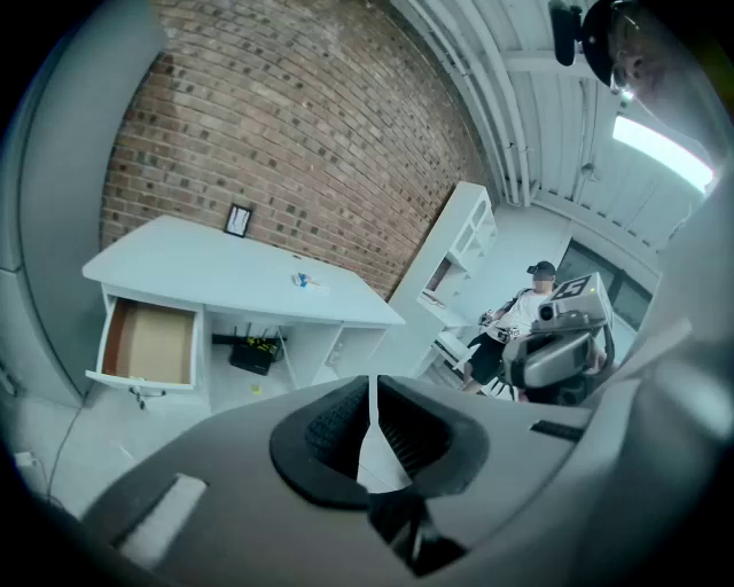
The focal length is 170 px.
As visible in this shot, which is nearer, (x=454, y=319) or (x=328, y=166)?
(x=328, y=166)

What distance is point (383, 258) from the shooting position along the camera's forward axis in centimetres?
146.9

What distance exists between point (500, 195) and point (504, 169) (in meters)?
0.67

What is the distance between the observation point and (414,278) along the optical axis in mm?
1547

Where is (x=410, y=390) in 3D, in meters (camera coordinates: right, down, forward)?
(0.022, 0.054, 0.085)

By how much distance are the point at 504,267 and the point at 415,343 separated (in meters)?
1.58

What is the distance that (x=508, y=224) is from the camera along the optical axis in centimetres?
190.7

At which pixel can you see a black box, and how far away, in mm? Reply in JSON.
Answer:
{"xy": [252, 352], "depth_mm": 1011}

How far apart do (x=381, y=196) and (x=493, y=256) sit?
1.78m

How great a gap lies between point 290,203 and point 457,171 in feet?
4.91

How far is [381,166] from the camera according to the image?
99.8 cm

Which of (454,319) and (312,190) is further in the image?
(454,319)

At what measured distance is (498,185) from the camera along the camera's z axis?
1793 mm

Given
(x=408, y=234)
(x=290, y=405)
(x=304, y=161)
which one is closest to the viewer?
(x=290, y=405)

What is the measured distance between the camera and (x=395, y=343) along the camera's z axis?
1.57 metres

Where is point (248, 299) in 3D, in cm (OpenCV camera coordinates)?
(-34.9, 2.4, 44.3)

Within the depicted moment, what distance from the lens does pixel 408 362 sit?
1.44 metres

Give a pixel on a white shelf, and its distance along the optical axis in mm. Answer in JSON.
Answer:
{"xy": [458, 245], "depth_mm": 1447}

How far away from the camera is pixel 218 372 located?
2.568ft
